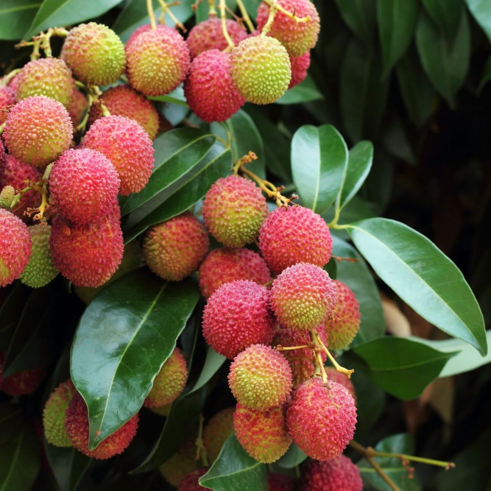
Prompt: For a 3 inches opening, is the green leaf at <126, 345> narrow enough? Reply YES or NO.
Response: YES

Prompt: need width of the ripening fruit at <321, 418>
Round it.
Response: 1 inch

